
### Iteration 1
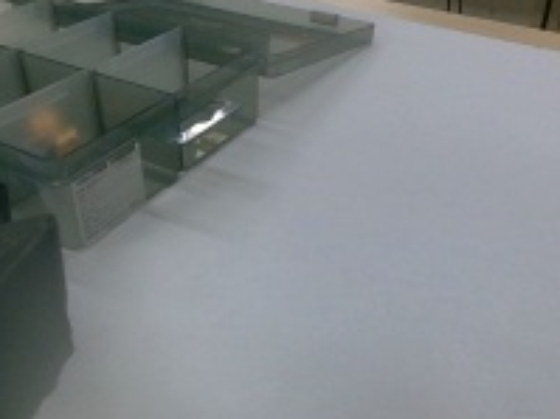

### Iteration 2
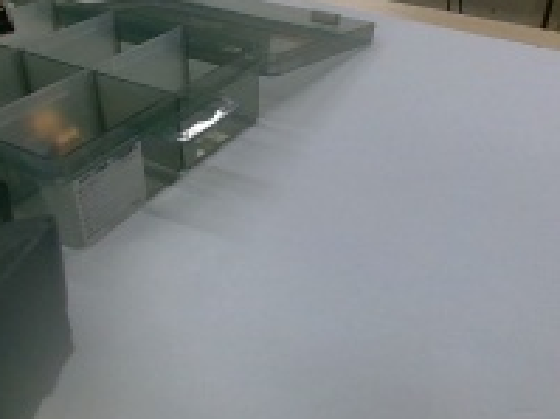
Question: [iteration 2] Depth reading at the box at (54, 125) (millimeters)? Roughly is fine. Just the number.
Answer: 257

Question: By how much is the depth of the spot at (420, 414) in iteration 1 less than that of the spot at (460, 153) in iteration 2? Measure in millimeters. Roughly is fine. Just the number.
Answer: 116

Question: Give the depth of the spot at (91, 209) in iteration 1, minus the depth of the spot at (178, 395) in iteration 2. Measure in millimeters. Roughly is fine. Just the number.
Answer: 47

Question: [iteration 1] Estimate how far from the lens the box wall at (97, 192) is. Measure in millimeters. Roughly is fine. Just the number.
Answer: 226

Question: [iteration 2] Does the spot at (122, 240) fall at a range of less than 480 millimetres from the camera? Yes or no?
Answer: yes

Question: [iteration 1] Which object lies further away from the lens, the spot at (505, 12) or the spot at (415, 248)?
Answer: spot at (505, 12)

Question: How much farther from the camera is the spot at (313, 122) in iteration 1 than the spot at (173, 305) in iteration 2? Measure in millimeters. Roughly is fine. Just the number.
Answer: 108

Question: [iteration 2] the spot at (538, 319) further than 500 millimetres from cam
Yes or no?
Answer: no

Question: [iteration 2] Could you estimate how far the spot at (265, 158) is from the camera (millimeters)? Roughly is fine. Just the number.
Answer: 287

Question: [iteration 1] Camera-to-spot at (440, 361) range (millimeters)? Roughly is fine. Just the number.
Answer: 188

